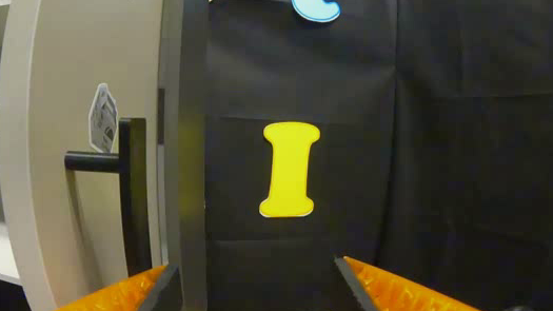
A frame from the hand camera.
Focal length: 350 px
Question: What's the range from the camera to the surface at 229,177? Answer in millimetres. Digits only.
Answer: 956

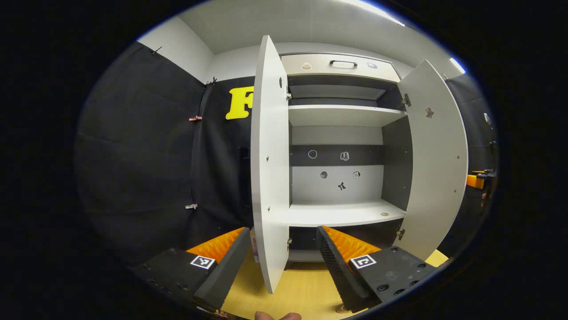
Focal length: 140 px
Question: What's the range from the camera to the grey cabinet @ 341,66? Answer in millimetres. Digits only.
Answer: 404

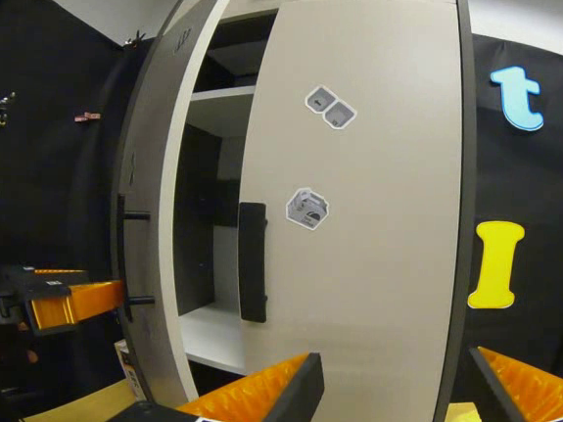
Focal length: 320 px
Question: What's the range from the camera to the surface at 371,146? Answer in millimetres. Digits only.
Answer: 310

